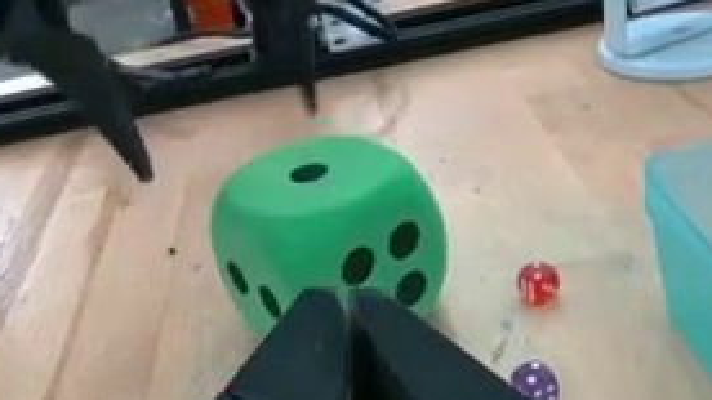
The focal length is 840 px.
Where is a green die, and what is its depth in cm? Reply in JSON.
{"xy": [323, 210], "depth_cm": 32.8}
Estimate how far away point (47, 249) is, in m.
0.533
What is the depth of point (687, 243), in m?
0.309
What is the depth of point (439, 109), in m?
0.588
